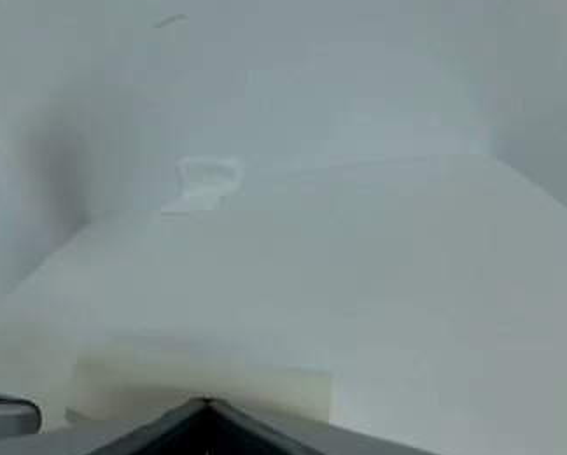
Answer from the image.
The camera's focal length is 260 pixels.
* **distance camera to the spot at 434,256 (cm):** 22.3
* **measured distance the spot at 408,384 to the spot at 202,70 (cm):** 43.7
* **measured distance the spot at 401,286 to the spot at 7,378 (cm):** 39.0
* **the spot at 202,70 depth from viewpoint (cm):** 36.2
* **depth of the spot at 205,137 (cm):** 41.2
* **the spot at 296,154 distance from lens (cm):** 42.2
